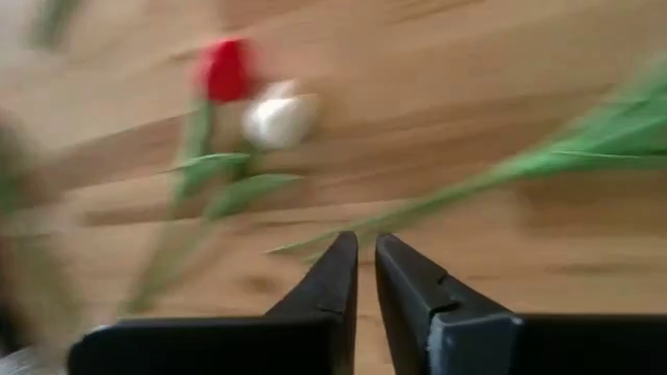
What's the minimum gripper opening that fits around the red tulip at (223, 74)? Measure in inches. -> About 1.2 in
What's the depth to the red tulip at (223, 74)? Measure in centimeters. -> About 22.0 cm
